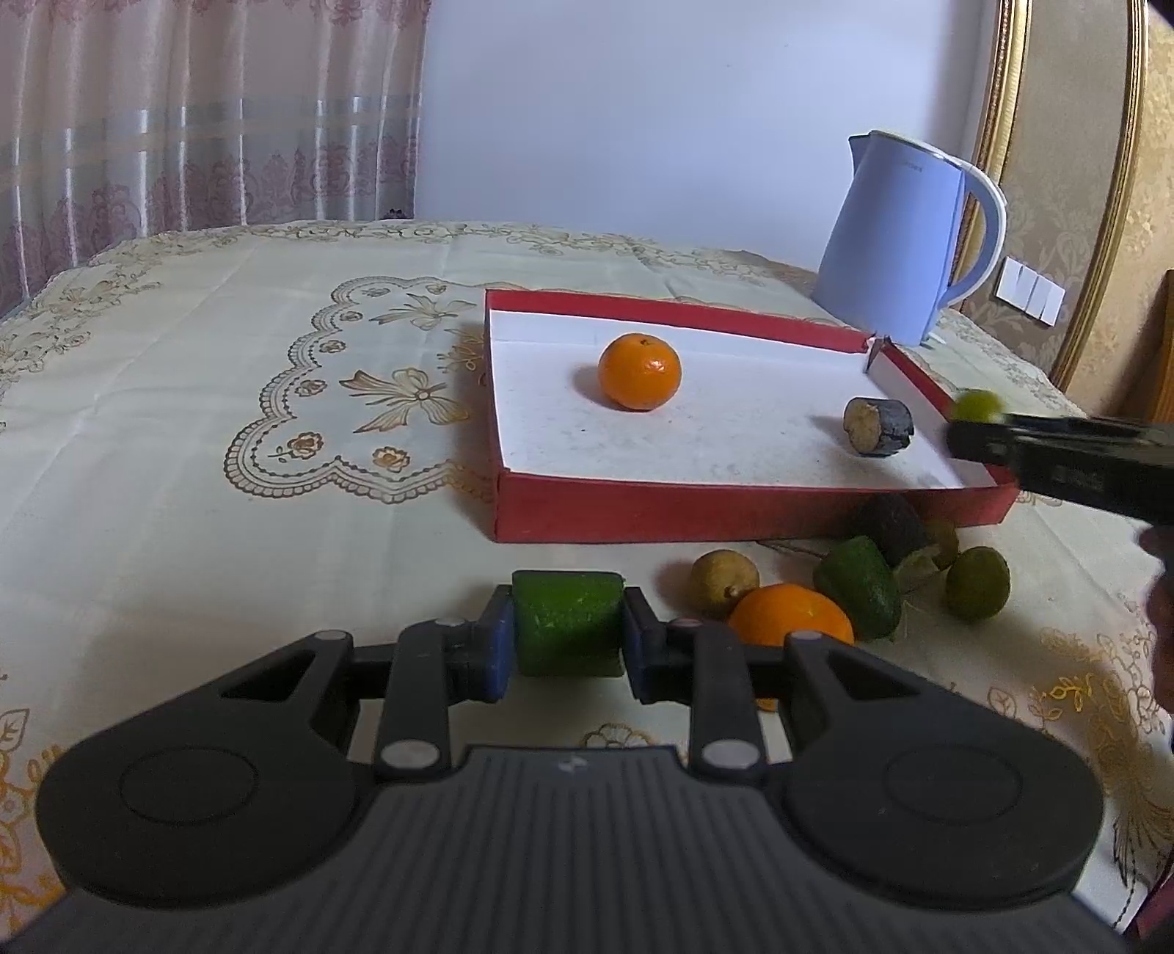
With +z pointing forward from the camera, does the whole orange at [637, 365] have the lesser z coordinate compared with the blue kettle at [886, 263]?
yes
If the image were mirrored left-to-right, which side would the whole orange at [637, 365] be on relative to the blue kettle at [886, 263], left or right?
right
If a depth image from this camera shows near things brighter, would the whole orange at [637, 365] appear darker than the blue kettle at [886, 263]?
no
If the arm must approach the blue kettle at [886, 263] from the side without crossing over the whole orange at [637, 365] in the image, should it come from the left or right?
right
